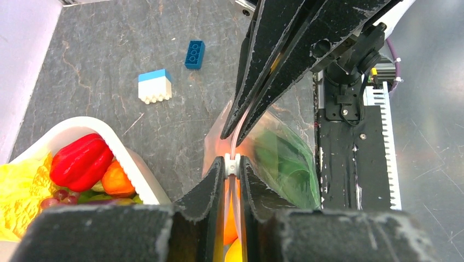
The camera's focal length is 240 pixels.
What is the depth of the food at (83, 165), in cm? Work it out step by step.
Actual size: about 7.4 cm
Opposite edges: (65, 147), (97, 180)
Apparent size = sqrt((97 - 65)^2 + (180 - 147)^2) = 46 px
Distance from the camera = focal length * actual size / apparent size = 240 * 7.4 / 46 = 38.6 cm
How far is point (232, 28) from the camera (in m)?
0.56
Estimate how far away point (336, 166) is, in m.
0.43
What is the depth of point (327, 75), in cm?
45.8
